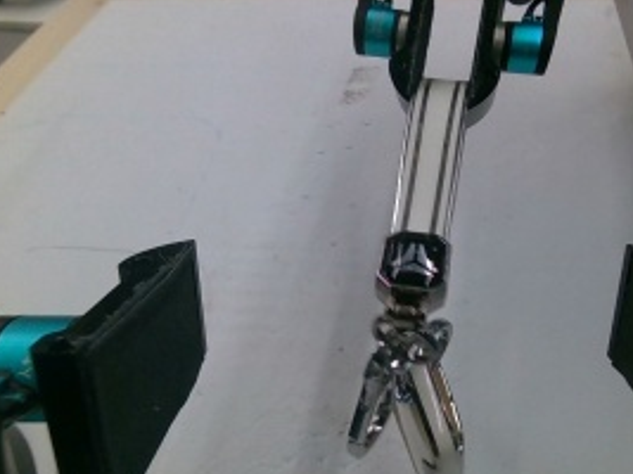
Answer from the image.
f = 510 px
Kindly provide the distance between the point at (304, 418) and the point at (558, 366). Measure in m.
0.124 metres
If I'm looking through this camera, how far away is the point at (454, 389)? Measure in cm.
Roughly 23.9 centimetres from the viewpoint.
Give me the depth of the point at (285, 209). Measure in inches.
That's 13.0 inches.
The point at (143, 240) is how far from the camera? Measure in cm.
33.1 centimetres from the camera.
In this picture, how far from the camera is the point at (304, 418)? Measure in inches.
I'd estimate 9.5 inches.
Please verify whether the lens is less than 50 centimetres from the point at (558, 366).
Yes.
